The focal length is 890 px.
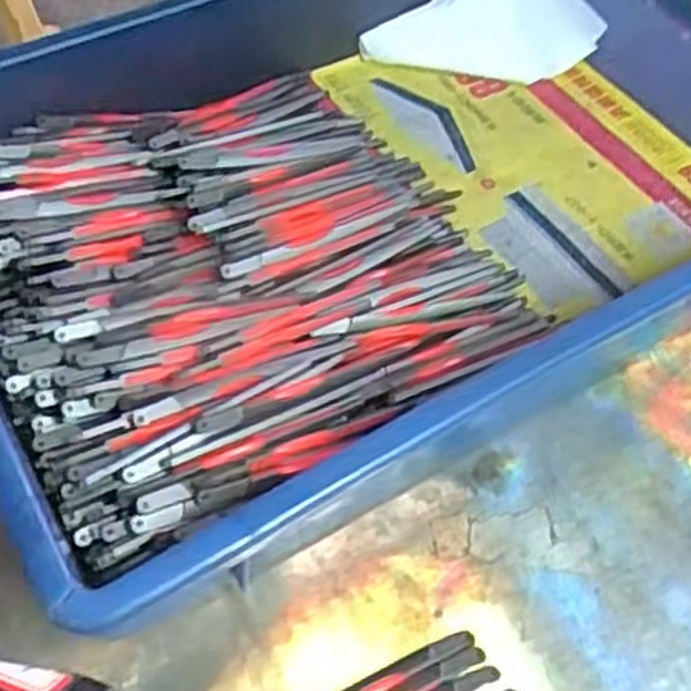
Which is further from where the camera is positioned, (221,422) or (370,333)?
(370,333)

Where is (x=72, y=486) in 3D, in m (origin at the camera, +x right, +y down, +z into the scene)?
(-0.102, 0.053, 0.333)

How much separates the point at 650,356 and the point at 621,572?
0.12 metres

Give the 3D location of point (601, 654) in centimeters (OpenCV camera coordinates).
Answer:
(10.0, 12.1, 35.3)

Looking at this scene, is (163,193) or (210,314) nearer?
(210,314)

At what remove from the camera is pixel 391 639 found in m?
0.35

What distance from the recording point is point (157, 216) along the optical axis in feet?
1.36

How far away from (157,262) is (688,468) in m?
0.25

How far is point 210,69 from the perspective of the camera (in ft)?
1.67

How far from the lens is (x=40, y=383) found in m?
0.36

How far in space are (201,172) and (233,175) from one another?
0.055ft

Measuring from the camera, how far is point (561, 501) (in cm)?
38.9

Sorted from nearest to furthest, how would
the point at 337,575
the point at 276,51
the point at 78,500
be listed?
the point at 78,500 < the point at 337,575 < the point at 276,51

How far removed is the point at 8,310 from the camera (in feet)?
1.25

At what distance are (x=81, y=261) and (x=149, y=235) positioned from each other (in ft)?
0.12

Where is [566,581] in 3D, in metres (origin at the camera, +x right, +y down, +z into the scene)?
(0.090, 0.097, 0.369)

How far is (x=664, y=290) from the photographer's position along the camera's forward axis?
36.2cm

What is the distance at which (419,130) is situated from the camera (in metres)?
0.51

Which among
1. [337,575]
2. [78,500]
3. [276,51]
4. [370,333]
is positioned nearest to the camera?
[78,500]

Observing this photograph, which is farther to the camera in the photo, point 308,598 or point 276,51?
point 276,51

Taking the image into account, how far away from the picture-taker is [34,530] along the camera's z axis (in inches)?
11.54

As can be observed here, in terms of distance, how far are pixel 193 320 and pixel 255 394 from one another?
0.05 m

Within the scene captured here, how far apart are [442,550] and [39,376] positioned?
7.11 inches
